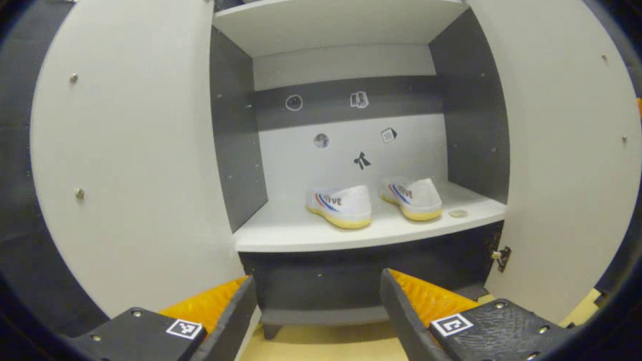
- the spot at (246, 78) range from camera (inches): 20.5
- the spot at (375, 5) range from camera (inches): 12.4
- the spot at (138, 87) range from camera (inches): 6.3
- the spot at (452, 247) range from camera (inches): 22.3
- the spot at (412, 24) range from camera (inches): 15.6
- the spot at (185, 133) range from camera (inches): 10.0
